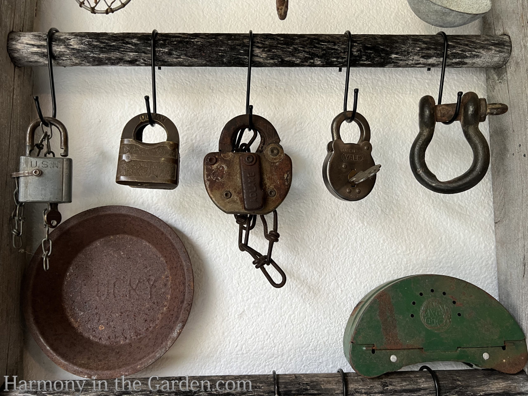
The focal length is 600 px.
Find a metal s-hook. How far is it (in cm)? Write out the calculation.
Pixel: (247, 107)
Opposite edges: (244, 152), (252, 31)
Span in the image = sqrt((252 - 244)^2 + (152 - 31)^2) = 121 px
Real span ≈ 11.8 cm
Distance = focal length * real span / span in the image = 600 * 11.8 / 121 = 58.5 cm
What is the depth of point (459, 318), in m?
0.59
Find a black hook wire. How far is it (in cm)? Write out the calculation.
Pixel: (51, 80)
Opposite edges: (46, 126), (52, 27)
Span in the image = sqrt((52 - 46)^2 + (126 - 27)^2) = 99 px
Real span ≈ 9.5 cm
Distance = focal length * real span / span in the image = 600 * 9.5 / 99 = 57.6 cm
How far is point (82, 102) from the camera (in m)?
0.62
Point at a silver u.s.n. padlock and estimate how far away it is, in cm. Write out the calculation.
Pixel: (45, 169)
Opposite edges: (43, 202), (47, 116)
Span in the image = sqrt((47 - 43)^2 + (202 - 116)^2) = 86 px
Real span ≈ 7.9 cm
Distance = focal length * real span / span in the image = 600 * 7.9 / 86 = 55.1 cm
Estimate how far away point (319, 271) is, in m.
0.62
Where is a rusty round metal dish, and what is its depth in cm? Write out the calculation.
Pixel: (108, 293)
Opposite edges: (54, 361), (165, 223)
Span in the image = sqrt((165 - 54)^2 + (361 - 223)^2) = 177 px
Real span ≈ 17.8 cm
Distance = focal length * real span / span in the image = 600 * 17.8 / 177 = 60.3 cm
